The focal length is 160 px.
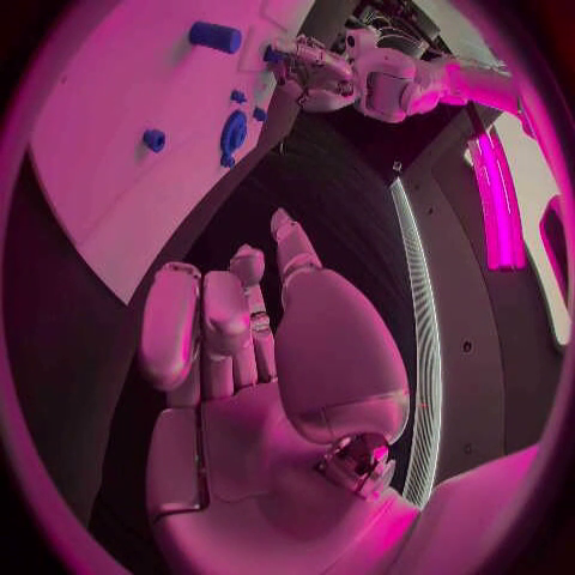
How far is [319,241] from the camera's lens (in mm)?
968

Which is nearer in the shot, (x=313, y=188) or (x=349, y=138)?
(x=313, y=188)

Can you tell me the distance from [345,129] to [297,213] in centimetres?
217.5

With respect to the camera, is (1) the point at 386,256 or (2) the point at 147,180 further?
(1) the point at 386,256

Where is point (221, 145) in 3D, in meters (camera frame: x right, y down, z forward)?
(-0.095, -0.175, 0.201)

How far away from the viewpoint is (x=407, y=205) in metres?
1.860

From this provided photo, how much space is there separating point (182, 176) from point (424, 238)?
2242 mm

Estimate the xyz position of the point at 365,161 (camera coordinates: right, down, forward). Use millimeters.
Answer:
(1427, -1743, 2232)

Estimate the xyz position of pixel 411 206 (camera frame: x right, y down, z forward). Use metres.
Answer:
(1.880, -0.951, 1.801)

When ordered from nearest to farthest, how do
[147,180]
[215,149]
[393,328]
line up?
[147,180], [215,149], [393,328]

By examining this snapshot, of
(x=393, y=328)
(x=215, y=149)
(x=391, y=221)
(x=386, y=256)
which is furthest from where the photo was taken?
(x=391, y=221)

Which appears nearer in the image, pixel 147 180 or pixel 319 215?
pixel 147 180

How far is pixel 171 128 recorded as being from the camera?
0.095m

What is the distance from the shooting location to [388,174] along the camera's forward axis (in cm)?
225.4

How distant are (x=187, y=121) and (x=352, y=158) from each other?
2.583 m

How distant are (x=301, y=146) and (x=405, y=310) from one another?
157.9 centimetres

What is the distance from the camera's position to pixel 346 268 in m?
0.991

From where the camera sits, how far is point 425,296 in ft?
3.875

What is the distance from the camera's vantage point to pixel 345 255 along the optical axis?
103.3 cm

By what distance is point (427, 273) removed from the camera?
4.160 ft

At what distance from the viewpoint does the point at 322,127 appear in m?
2.002

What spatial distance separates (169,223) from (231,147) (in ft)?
0.446

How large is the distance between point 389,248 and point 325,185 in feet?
2.703
